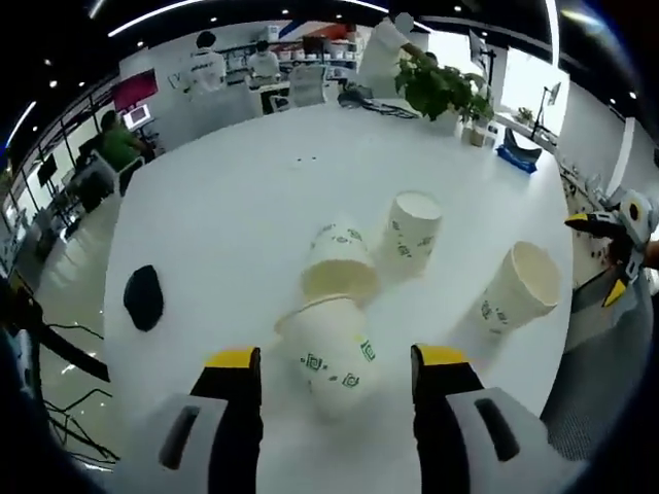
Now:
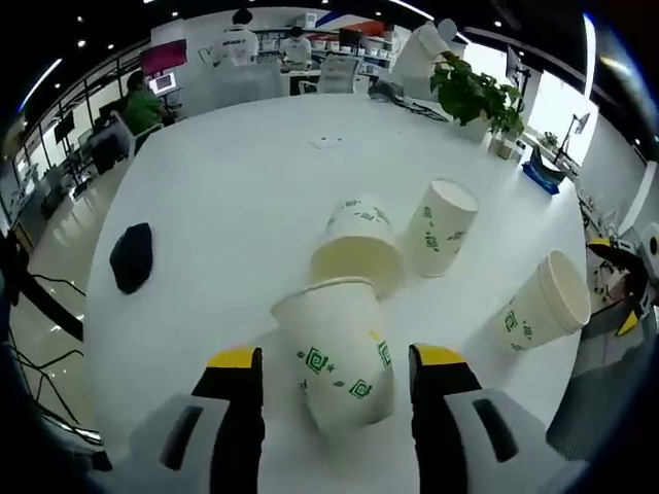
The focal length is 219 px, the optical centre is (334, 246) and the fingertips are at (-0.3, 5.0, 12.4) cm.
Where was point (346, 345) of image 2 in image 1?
[336, 348]
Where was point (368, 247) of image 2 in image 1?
[345, 267]
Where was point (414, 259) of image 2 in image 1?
[390, 266]
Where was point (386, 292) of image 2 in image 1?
[366, 300]
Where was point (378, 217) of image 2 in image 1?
[351, 238]
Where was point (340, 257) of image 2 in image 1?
[323, 276]
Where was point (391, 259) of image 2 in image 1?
[367, 273]
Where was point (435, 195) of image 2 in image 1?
[399, 210]
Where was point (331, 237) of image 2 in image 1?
[313, 261]
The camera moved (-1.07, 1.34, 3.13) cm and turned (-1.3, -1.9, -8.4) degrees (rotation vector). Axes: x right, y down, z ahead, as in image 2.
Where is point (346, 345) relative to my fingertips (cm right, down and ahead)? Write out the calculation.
Match in image 1: (336, 348)
Lens distortion: too large to triangulate
Depth: about 10.4 cm
Right of the camera: about 0.7 cm
Down from the camera: about 5.1 cm
From the fingertips = (right, down, depth) - fingertips = (0.7, 5.1, 10.4) - (-0.3, 5.0, 12.4) = (1.0, 0.1, -2.0) cm
Would closing now pinch that exact spot? yes
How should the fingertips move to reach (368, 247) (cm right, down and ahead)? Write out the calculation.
Match in image 1: (345, 267)
Lens distortion: small
Corrected for the turn = (345, 267) rotated by (1.3, 1.9, 8.4) degrees = (349, 264)
Parallax in x = 349 - 368 = -19 px
Pixels from centre = 349 - 334 = 15 px
Depth = (focal length * move right - pixels from centre * move ahead) / parallax = (219 * (-1.07) - 15 * 3.13) / (-19) = (-234.33 - 46.95) / (-19) = -281.28 / (-19) = 14.8 cm
Right of the camera = (x - centre x) * depth / focal length = (368 - 334) * 14.8 / 219 = 2.3 cm
Down from the camera = (y - centre y) * depth / focal length = (247 - 246) * 14.8 / 219 = 0.1 cm
From the fingertips = (right, down, depth) - fingertips = (2.3, 0.1, 14.8) - (-0.3, 5.0, 12.4) = (2.6, -4.9, 2.4) cm
Would closing now pinch that exact spot? no
